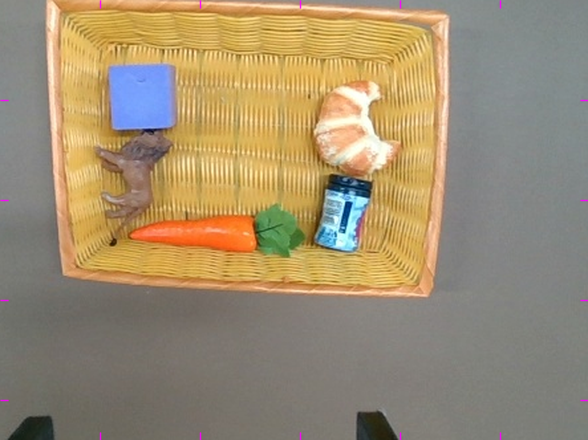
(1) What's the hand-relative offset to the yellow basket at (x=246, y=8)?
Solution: 2 centimetres to the right, 24 centimetres up, 36 centimetres forward.
